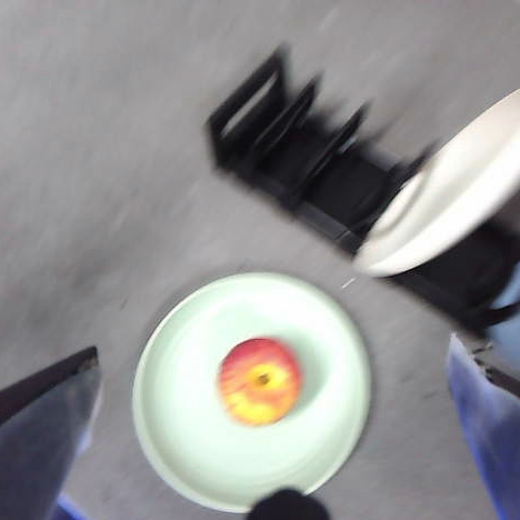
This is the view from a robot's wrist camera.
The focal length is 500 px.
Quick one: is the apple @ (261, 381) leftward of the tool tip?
yes
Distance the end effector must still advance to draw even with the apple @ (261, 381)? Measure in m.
0.220 metres
